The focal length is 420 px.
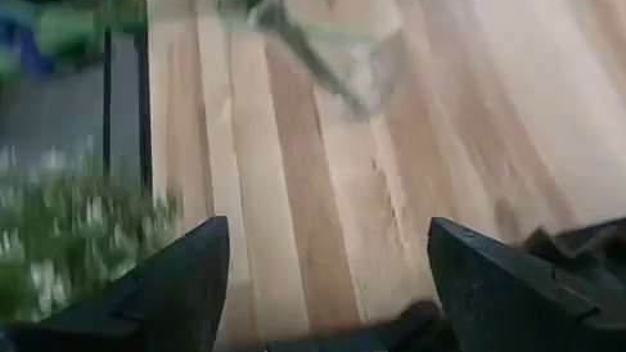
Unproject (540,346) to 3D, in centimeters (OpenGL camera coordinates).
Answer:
(3.6, -2.7, -6.7)

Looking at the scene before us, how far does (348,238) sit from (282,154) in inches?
3.85

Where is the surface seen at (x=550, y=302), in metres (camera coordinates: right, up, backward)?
(0.036, -0.019, -0.065)

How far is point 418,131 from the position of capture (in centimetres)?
29.1

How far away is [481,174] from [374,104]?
95mm

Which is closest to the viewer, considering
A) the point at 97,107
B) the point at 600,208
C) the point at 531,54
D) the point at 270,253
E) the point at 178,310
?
the point at 178,310

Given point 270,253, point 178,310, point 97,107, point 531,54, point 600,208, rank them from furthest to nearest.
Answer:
point 97,107
point 270,253
point 531,54
point 600,208
point 178,310

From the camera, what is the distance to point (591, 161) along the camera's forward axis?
23.0cm

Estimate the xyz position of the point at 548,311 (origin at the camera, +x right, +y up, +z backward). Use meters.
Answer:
(0.036, -0.021, -0.065)

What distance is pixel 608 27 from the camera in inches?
9.29

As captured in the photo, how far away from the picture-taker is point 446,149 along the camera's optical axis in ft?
0.91

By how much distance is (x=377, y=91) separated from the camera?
316 millimetres

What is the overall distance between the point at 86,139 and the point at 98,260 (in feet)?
9.00

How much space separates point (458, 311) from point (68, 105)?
329.7 cm

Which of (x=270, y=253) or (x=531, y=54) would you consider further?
(x=270, y=253)

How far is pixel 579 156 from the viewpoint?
0.767ft

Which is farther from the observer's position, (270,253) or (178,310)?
(270,253)

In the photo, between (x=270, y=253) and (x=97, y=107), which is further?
(x=97, y=107)

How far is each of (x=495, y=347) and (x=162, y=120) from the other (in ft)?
1.50

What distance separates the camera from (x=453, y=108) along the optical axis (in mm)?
280

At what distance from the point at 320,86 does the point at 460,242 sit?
10.84 inches

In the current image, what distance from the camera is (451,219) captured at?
0.877 feet

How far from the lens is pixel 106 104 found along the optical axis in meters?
2.53
